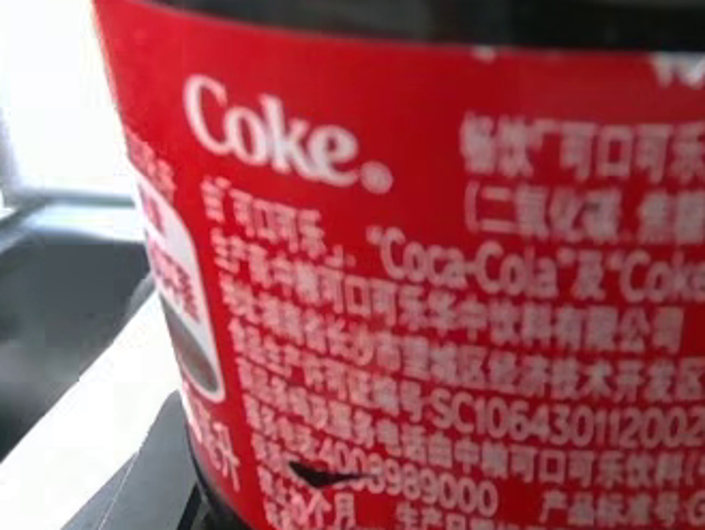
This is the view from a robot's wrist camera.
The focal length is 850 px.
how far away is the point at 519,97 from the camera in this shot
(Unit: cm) 4.2
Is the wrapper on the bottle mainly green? No, it's red.
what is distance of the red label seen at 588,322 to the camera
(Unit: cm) 4.7
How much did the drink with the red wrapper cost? The photo doesn't show what it cost, so I can't tell.
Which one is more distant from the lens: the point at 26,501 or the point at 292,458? point at 26,501
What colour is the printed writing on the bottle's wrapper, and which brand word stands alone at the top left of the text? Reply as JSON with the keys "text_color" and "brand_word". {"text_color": "white", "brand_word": "Coke"}
